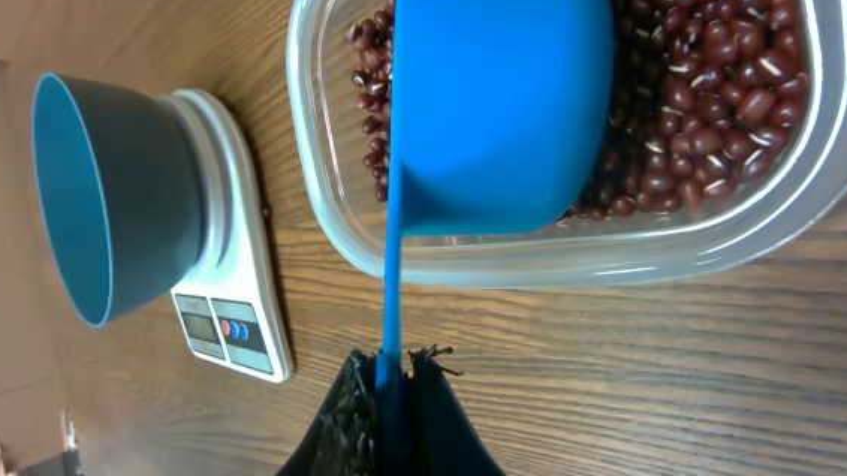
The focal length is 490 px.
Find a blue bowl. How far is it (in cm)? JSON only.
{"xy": [115, 166], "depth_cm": 26.5}
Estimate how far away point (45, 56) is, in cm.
70.5
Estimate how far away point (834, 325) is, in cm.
14.2
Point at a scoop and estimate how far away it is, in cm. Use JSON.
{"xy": [505, 14], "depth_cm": 10.8}
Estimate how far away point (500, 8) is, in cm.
10.9
